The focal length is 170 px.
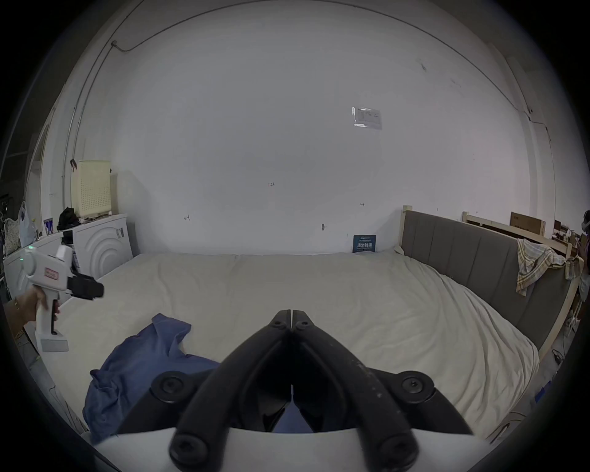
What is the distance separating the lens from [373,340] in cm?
41.0

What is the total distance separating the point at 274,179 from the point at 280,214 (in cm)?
23.3

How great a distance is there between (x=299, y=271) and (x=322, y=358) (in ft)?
2.723

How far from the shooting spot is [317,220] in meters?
1.155

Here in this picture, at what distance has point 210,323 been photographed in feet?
1.560

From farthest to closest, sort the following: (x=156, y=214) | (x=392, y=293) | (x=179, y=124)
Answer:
1. (x=156, y=214)
2. (x=179, y=124)
3. (x=392, y=293)

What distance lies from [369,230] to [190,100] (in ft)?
5.574

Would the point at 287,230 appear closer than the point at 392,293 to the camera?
No

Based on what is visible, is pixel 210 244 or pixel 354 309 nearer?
pixel 354 309

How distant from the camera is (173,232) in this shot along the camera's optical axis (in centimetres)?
114.8

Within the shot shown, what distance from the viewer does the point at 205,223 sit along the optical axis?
1.141 m

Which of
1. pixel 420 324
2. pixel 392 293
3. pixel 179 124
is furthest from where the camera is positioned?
pixel 179 124

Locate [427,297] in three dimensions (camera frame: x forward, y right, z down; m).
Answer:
(0.540, 0.528, 0.245)

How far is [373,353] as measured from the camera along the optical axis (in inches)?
14.33

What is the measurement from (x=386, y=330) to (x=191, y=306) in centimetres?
67.3

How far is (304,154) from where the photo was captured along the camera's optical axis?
1.053 meters

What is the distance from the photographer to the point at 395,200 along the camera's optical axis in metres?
1.131

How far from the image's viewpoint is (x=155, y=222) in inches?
44.37

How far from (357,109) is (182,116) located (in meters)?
1.303

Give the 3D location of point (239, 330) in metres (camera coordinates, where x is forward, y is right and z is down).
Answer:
(0.465, -0.168, 0.284)

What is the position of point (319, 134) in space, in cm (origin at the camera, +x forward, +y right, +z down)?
(102.0, 15.7, -67.8)

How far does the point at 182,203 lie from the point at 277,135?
2.716 ft

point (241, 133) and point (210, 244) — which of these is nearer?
point (241, 133)
